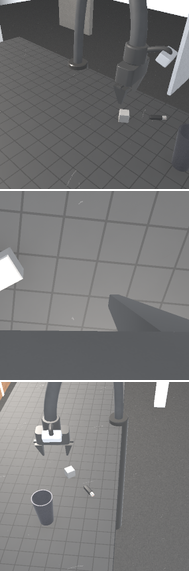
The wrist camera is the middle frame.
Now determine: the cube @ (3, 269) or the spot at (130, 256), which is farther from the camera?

spot at (130, 256)

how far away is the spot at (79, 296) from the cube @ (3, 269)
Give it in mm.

106

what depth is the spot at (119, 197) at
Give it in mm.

251

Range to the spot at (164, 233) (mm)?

282

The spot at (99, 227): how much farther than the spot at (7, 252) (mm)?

38

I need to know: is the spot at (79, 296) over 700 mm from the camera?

no

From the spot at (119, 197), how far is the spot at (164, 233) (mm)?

67

